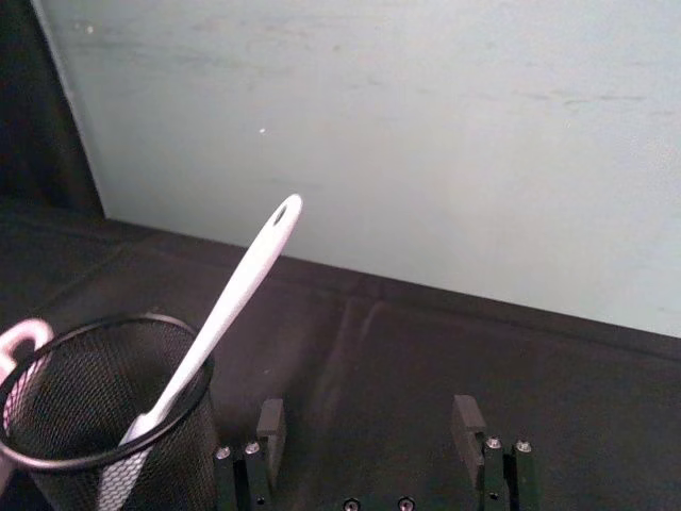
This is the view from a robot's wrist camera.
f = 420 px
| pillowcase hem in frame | N. |
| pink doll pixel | No pink doll in this image. |
